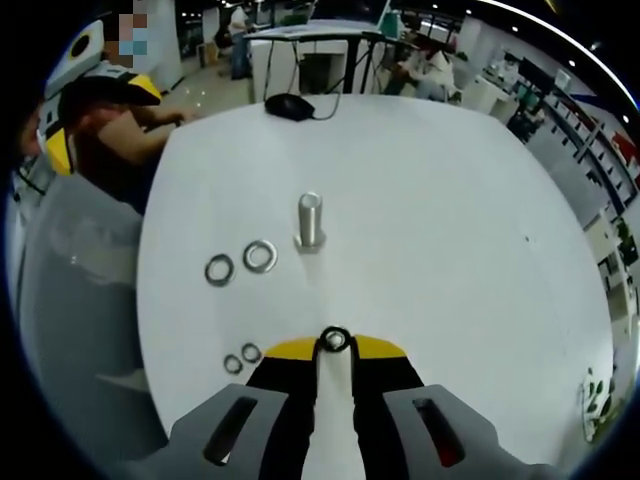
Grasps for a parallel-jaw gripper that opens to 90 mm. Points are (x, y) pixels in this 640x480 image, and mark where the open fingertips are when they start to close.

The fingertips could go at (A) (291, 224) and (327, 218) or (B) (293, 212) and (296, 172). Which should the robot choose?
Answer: A

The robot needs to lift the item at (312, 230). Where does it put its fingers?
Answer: [[294, 244], [325, 203]]

